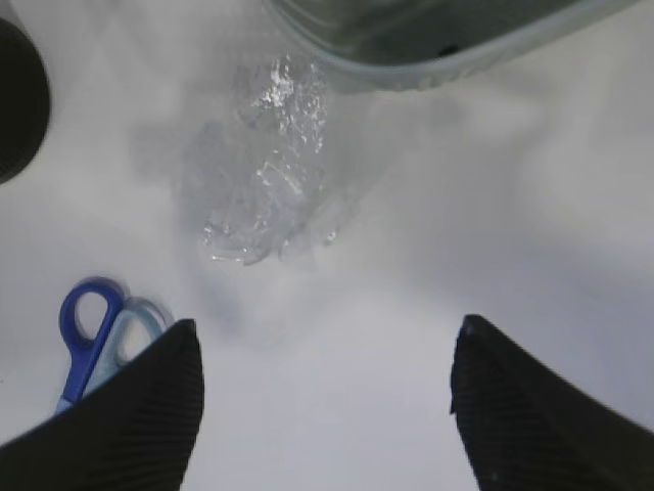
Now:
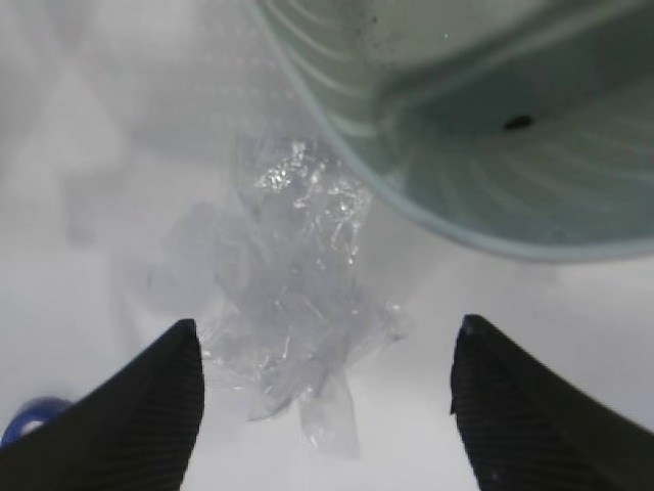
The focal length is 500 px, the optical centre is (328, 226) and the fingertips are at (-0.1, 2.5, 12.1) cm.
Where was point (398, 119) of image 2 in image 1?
[358, 46]
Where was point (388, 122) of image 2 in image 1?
[350, 47]
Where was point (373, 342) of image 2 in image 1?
[334, 208]
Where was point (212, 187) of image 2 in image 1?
[219, 108]
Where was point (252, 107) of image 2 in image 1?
[248, 45]
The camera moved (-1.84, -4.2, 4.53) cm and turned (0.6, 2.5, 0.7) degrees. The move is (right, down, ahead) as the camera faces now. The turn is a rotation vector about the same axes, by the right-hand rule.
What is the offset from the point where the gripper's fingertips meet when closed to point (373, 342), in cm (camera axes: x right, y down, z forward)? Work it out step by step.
Match in image 1: (334, 208)
Lens distortion: small
With the camera's turn undone = (334, 208) rotated by (-0.6, -2.5, -0.7) degrees = (312, 213)
Disparity in y = 213 - 342 = -129 px
Pixels from centre = 213 - 226 = -13 px
Depth = (focal length × move down - pixels from centre × move ahead) / disparity = (500 × (-4.2) - (-13) × 4.53) / (-129) = (-2100 - (-58.89)) / (-129) = -2041.11 / (-129) = 15.8 cm
Right of the camera = (x - centre x) × depth / focal length = (373 - 328) × 15.8 / 500 = 1.4 cm
Down from the camera = (y - centre y) × depth / focal length = (342 - 226) × 15.8 / 500 = 3.7 cm
From the fingertips = (right, down, depth) - fingertips = (1.4, 3.7, 15.8) - (-0.1, 2.5, 12.1) = (1.5, 1.2, 3.7) cm
Between the fingers? no
